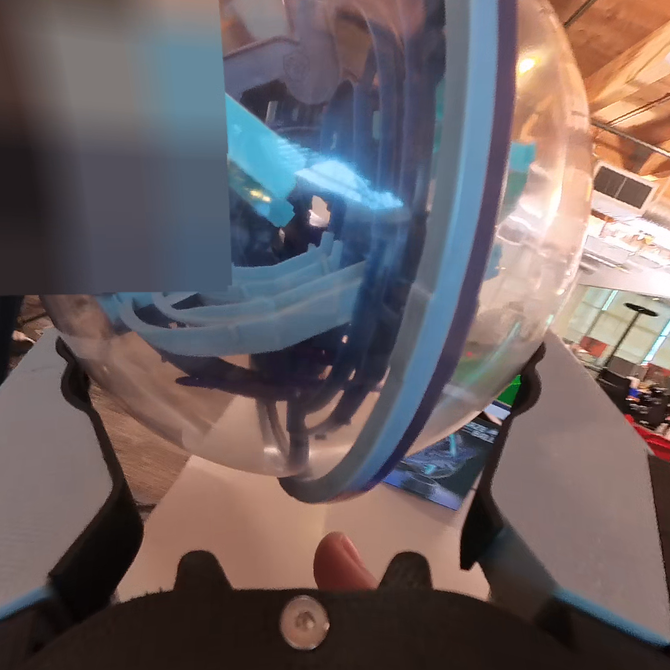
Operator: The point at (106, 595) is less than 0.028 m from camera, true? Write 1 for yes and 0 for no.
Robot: 0
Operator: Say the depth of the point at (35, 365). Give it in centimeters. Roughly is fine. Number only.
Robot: 9
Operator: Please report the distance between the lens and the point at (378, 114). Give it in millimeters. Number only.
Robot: 74
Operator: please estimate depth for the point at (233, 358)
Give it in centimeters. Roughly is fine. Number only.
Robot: 8
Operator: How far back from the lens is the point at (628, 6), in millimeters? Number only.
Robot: 3245
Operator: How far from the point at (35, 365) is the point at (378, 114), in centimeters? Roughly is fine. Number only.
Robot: 10
